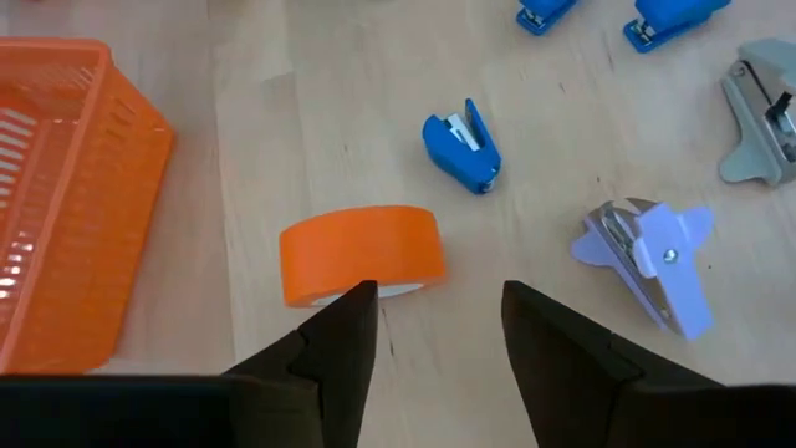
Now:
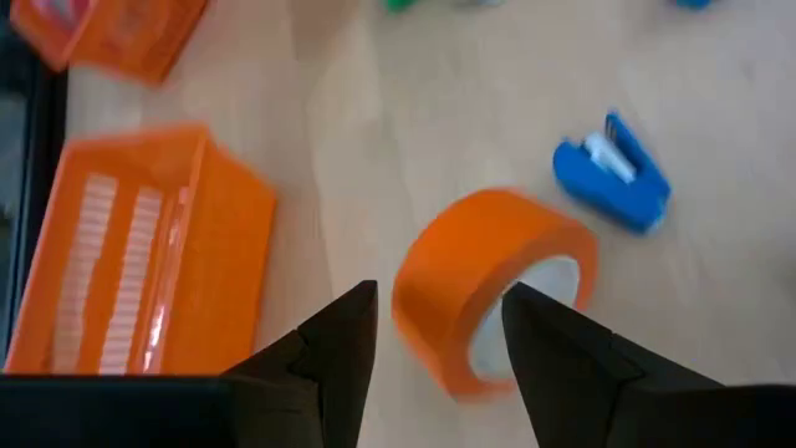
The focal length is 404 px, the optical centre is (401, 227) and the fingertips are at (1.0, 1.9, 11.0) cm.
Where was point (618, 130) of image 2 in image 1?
[472, 114]
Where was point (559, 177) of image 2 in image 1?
[425, 142]
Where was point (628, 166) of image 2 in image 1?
[476, 140]
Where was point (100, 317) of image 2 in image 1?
out of view
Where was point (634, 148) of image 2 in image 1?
[482, 129]
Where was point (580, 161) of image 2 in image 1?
[442, 131]
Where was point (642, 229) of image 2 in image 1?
[479, 188]
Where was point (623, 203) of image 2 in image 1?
[468, 168]
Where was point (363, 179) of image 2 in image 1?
[263, 128]
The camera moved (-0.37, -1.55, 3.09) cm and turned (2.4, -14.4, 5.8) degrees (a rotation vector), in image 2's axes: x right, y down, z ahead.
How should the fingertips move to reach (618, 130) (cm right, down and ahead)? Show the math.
In image 1: (472, 114)
Lens distortion: small
With the camera's turn undone = (472, 114) rotated by (-2.4, 14.4, -5.8) degrees = (570, 112)
Shift in x = 570 - 618 = -48 px
Pixels from centre = 570 - 401 = 169 px
Depth = (focal length * move right - pixels from centre * move ahead) / shift = (404 * (-0.37) - 169 * 3.09) / (-48) = (-149.48 - 522.21) / (-48) = -671.69 / (-48) = 14.0 cm
Right of the camera = (x - centre x) * depth / focal length = (618 - 401) * 14.0 / 404 = 7.5 cm
Down from the camera = (y - centre y) * depth / focal length = (130 - 227) * 14.0 / 404 = -3.4 cm
From the fingertips = (right, down, depth) - fingertips = (7.5, -3.4, 14.0) - (1.0, 1.9, 11.0) = (6.5, -5.3, 3.0) cm
Between the fingers? no
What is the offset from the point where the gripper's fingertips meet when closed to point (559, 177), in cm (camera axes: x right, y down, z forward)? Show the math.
In image 1: (425, 142)
Lens distortion: small
With the camera's turn undone = (425, 142) rotated by (-2.4, 14.4, -5.8) degrees = (521, 149)
Shift in x = 521 - 559 = -38 px
Pixels from centre = 521 - 401 = 120 px
Depth = (focal length * move right - pixels from centre * move ahead) / shift = (404 * (-0.37) - 120 * 3.09) / (-38) = (-149.48 - 370.8) / (-38) = -520.28 / (-38) = 13.7 cm
Right of the camera = (x - centre x) * depth / focal length = (559 - 401) * 13.7 / 404 = 5.4 cm
Down from the camera = (y - centre y) * depth / focal length = (177 - 227) * 13.7 / 404 = -1.7 cm
From the fingertips = (right, down, depth) - fingertips = (5.4, -1.7, 13.7) - (1.0, 1.9, 11.0) = (4.4, -3.6, 2.7) cm
Between the fingers? no
